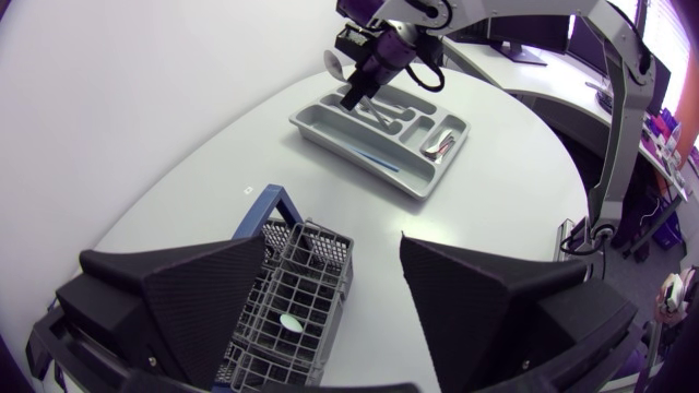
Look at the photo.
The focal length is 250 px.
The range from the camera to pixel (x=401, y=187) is forty-four centimetres.
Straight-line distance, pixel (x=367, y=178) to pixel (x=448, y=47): one hundred six centimetres.
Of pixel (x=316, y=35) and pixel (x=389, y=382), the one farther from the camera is pixel (x=316, y=35).
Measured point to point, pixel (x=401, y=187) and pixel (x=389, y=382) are thirty-three centimetres apart.
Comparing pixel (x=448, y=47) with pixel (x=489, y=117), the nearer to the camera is pixel (x=489, y=117).
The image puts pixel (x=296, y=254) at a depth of twenty-eight centimetres.
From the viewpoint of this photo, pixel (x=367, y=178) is fifty centimetres away.
